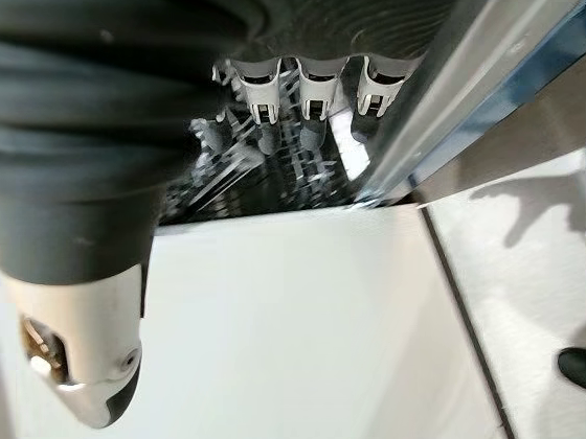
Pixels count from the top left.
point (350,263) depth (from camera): 53 centimeters.
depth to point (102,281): 6 centimeters.
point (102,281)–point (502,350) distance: 83 centimeters.
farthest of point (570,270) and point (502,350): Point (502,350).
